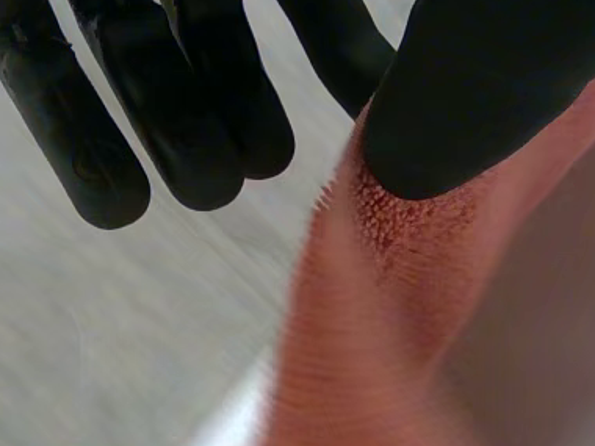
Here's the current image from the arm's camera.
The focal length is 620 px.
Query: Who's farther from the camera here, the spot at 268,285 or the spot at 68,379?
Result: the spot at 268,285
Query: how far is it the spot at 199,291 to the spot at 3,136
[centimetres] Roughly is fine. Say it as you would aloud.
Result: twenty-six centimetres
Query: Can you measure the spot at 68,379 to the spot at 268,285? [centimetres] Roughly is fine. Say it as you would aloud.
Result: twenty-three centimetres
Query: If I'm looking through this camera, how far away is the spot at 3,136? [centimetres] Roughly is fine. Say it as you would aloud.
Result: sixty-one centimetres
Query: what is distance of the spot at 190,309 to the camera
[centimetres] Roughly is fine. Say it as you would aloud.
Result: sixty-six centimetres
